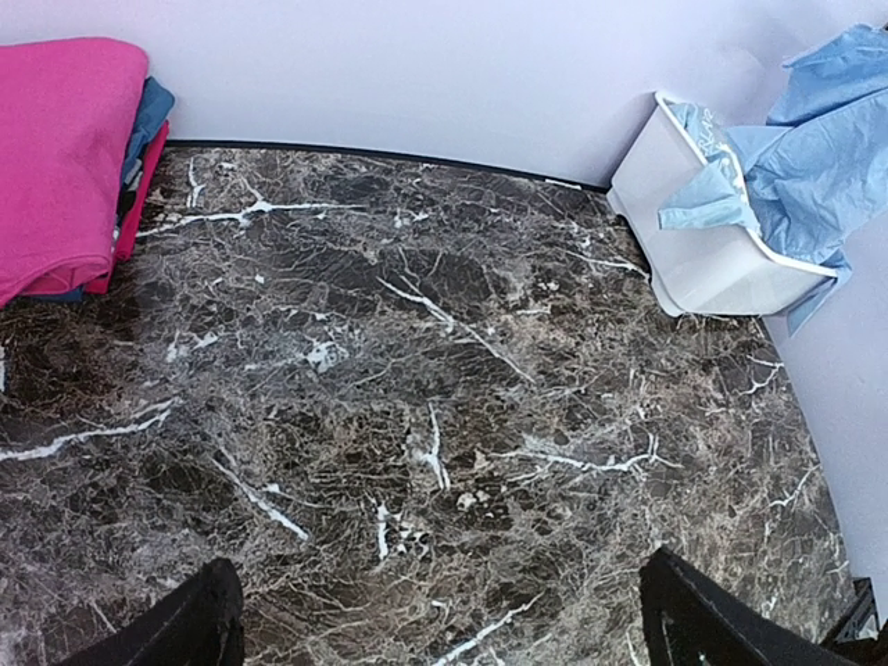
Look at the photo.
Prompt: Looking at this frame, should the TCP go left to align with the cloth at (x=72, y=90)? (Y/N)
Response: Y

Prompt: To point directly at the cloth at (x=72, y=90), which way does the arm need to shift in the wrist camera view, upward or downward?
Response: up

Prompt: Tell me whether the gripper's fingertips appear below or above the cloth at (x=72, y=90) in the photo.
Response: below

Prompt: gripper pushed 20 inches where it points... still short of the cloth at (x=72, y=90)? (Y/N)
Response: N

